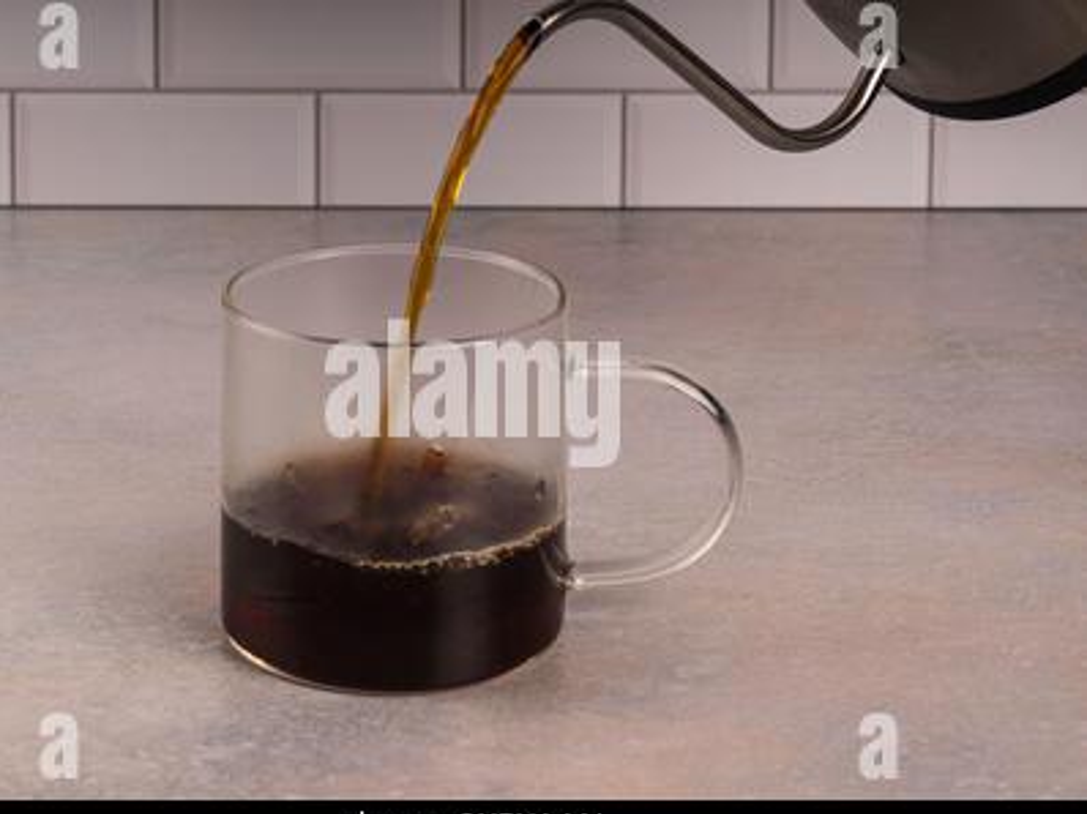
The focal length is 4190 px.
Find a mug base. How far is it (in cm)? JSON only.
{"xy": [386, 692], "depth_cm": 102.0}
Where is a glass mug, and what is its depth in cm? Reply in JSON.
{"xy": [402, 503], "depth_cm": 101.1}
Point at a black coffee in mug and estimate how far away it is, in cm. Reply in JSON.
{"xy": [394, 569], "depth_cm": 99.9}
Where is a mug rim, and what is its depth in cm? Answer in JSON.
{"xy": [391, 252], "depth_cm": 105.8}
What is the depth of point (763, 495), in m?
1.16
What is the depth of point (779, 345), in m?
1.31
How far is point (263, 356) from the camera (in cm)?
101.4
